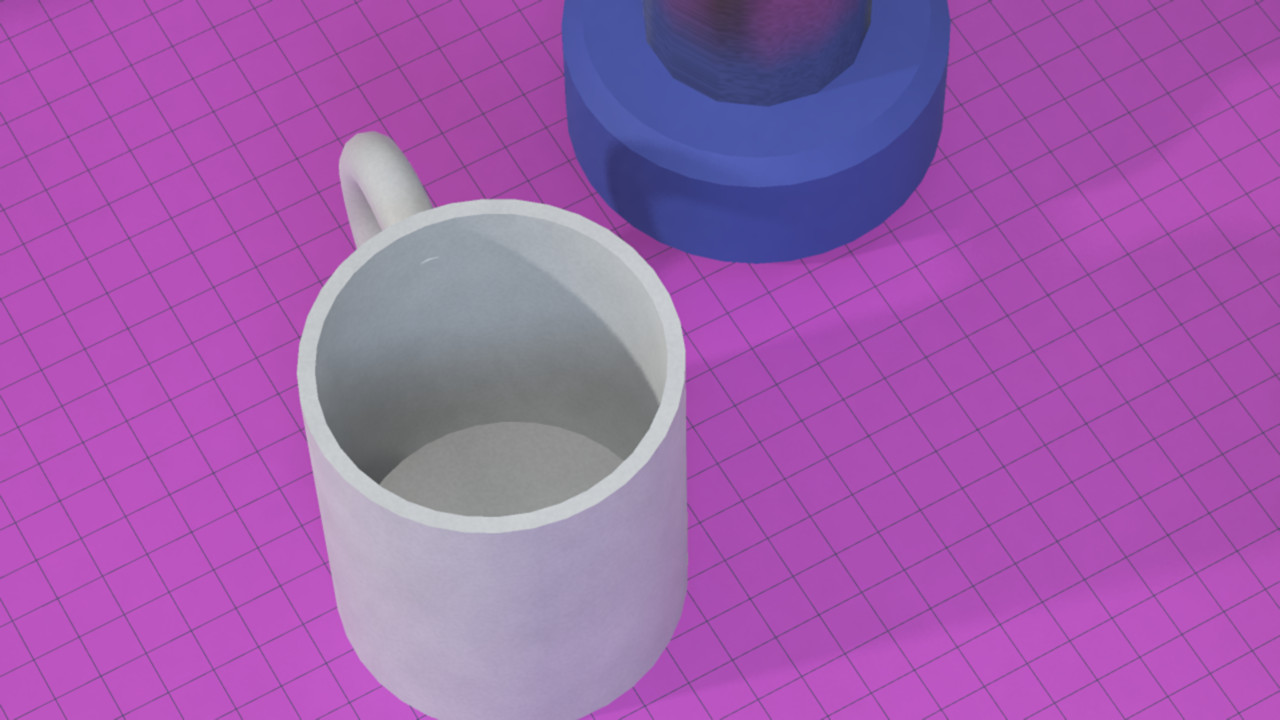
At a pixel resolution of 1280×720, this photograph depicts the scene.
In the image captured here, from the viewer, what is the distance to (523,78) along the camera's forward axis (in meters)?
0.786

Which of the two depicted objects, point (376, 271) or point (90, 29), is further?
point (90, 29)

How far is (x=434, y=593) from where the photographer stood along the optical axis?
66.9cm

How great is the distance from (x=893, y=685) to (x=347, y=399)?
113 millimetres

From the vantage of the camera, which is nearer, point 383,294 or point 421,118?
point 383,294

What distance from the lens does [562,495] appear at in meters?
0.732

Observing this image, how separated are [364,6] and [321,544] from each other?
4.87 inches

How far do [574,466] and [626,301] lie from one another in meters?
0.061

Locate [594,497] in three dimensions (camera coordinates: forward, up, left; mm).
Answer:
(650, -23, 8)

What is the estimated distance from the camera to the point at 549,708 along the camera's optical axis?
27.78 inches

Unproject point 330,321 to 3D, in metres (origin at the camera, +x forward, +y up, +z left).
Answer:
(0.672, 0.007, 0.053)

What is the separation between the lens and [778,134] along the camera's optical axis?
736mm

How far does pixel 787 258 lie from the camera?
29.81 inches

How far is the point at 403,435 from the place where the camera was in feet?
2.394

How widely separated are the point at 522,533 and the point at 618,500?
0.018 meters

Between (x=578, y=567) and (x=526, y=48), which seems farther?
(x=526, y=48)

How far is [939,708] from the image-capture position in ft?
2.340
